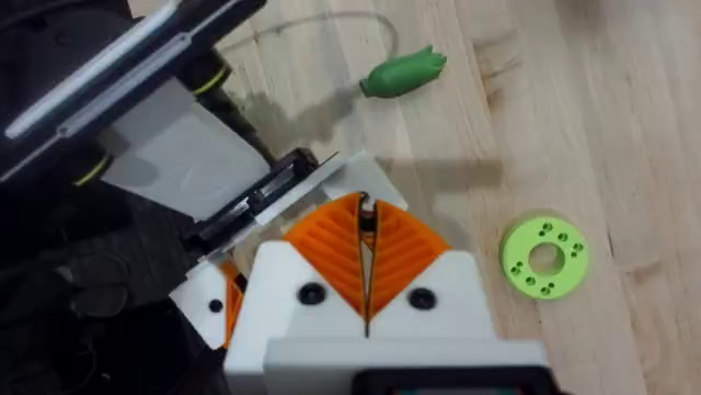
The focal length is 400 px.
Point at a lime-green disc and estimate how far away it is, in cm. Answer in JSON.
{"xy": [543, 284], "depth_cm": 42.4}
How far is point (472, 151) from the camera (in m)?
0.439
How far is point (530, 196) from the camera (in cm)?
43.8
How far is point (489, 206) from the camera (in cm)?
44.2
